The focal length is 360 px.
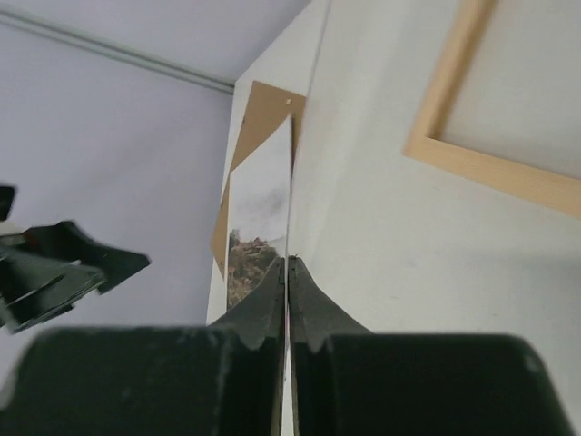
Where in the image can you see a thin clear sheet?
(260,200)

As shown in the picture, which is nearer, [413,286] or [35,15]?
[413,286]

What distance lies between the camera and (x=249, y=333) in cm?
7.2

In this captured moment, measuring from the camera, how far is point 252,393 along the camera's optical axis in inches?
1.98

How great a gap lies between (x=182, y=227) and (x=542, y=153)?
795mm

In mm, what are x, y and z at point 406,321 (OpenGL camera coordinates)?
(102, -87, -312)

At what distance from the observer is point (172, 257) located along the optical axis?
2.884ft

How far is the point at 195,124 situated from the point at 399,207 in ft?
2.33

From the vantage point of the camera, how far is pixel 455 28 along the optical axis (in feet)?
0.93

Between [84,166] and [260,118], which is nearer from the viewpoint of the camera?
[260,118]

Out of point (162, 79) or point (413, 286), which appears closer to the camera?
point (413, 286)

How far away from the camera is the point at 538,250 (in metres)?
0.22

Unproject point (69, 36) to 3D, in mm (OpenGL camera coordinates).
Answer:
(-483, 404, -762)

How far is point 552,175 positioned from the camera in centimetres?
21.1

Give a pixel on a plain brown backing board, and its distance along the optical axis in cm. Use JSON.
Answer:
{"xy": [264, 113], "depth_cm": 66.7}

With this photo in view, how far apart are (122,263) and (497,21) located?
0.43m

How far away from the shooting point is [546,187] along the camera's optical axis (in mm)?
215

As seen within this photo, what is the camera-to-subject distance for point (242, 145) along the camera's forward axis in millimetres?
757

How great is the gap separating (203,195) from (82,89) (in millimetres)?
358
